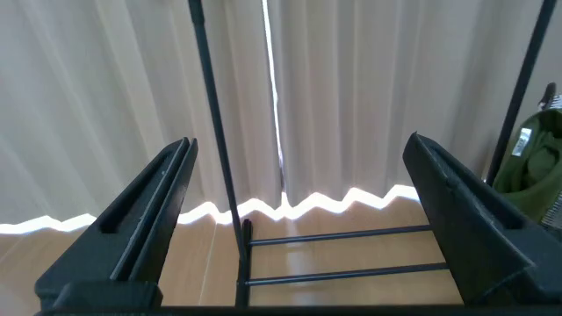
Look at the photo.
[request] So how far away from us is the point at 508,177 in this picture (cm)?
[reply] 61.6
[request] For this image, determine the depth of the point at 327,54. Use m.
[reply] 0.872
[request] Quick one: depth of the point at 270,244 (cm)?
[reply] 102.2
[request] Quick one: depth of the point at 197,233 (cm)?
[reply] 109.1
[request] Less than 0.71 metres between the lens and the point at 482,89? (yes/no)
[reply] no
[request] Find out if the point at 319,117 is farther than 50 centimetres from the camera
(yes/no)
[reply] yes
